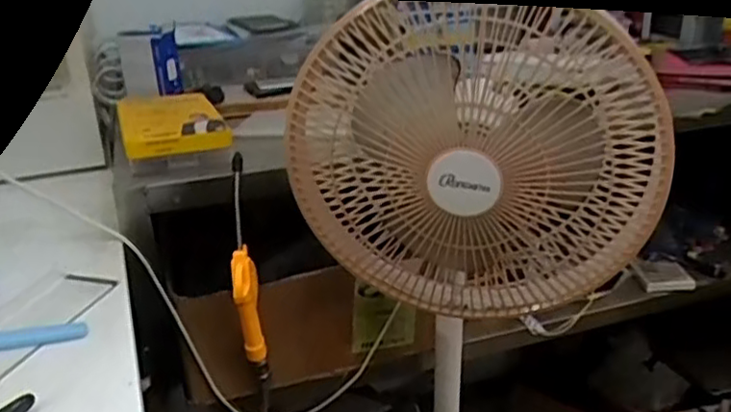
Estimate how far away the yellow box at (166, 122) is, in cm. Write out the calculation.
Endpoints: (122, 142), (230, 128)
Real size ≈ 12.3 cm
Size in pixels = √((230 − 122)² + (142 − 128)²) = 109 px
Focal length ≈ 660 px
Distance from the camera = focal length × real size / size in pixels = 660 × 12.3 / 109 = 74.5 cm
